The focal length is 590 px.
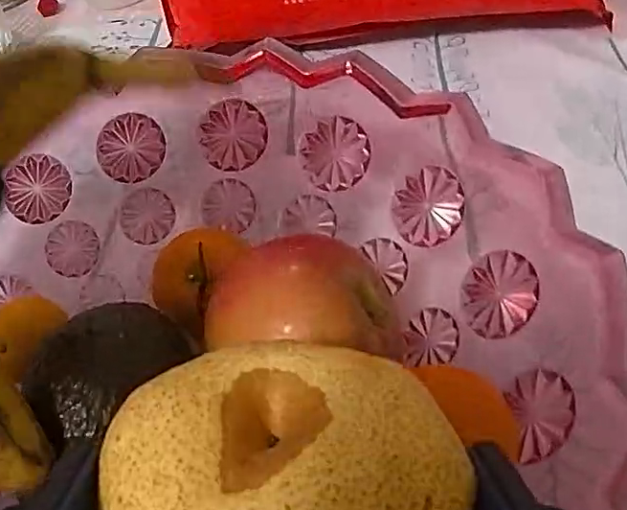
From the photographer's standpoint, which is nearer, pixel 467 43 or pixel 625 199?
pixel 625 199

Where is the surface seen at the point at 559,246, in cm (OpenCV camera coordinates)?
(7.7, -0.3, 17.2)

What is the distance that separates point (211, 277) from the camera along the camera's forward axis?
7.65 inches

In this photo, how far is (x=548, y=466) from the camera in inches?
5.62

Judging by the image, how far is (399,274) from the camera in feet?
0.687

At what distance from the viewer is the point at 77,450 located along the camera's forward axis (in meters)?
0.104

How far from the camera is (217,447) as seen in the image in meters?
0.093

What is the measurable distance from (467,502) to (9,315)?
6.31 inches

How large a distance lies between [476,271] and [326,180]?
7.1 cm

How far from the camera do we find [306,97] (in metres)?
0.225

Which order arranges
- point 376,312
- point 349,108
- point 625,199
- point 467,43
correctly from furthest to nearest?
1. point 467,43
2. point 625,199
3. point 349,108
4. point 376,312

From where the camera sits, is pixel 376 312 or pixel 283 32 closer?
pixel 376 312

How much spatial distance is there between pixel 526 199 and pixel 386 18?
184 millimetres

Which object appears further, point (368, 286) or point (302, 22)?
point (302, 22)

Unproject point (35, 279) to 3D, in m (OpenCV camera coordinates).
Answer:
(-0.113, 0.009, 0.219)

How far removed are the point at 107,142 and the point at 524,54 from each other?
258 millimetres

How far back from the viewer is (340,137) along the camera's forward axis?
225 mm

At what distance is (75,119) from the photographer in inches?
8.91

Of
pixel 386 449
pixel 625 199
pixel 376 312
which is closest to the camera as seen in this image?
pixel 386 449

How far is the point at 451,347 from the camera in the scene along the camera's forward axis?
19.0 cm

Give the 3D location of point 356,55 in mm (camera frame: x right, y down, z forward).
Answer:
(17, -77, 217)

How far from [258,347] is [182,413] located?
0.022m

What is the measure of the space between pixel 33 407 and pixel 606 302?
0.171m
